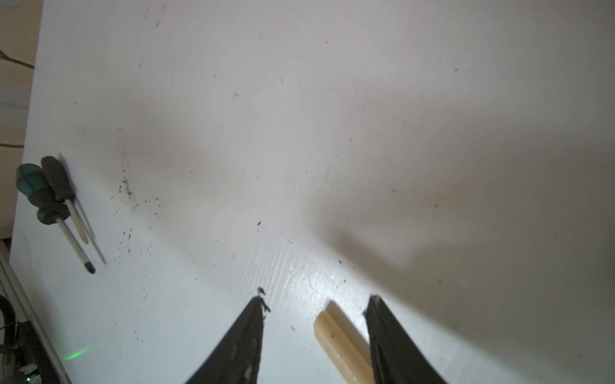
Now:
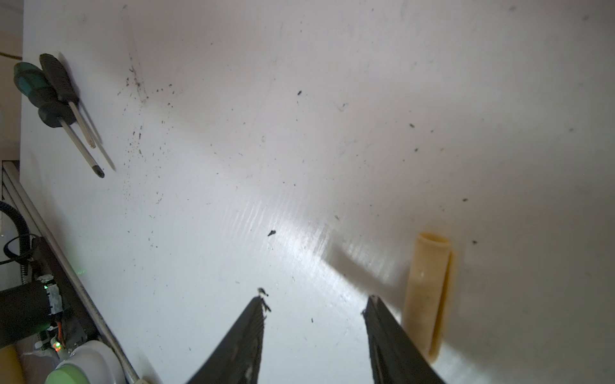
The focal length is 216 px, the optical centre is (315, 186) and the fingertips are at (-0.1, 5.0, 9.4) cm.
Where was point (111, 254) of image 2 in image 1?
[98, 343]
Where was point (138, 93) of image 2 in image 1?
[129, 200]
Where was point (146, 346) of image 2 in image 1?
out of view
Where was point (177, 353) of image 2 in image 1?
out of view
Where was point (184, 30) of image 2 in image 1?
[169, 158]
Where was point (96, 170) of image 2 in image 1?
[88, 267]
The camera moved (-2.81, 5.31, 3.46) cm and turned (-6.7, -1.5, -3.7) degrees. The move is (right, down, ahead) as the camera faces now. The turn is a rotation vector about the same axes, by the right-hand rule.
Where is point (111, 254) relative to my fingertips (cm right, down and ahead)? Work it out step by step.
Same point in image 1: (98, 343)
Lens distortion: small, but non-square pixels can throw off triangulation
Depth by eye ~ 24.0 cm
Right of the camera ~ -22.7 cm
Down from the camera ~ 7.1 cm
Offset = (right, down, depth) - fingertips = (-22.7, 7.1, 24.0) - (-0.1, 5.0, 9.4) = (-22.6, 2.1, 14.6) cm
Would the fingertips close on that exact spot? no
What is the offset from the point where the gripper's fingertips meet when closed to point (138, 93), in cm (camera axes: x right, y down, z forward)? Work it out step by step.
Same point in image 1: (129, 200)
Lens distortion: small, but non-square pixels can throw off triangulation
Depth by eye ~ 19.2 cm
Right of the camera ~ -15.8 cm
Down from the camera ~ -7.8 cm
Offset = (right, down, depth) - fingertips = (-15.8, -7.8, 19.2) - (-0.1, 5.0, 9.4) = (-15.7, -12.8, 9.8) cm
Would the fingertips close on that exact spot? no
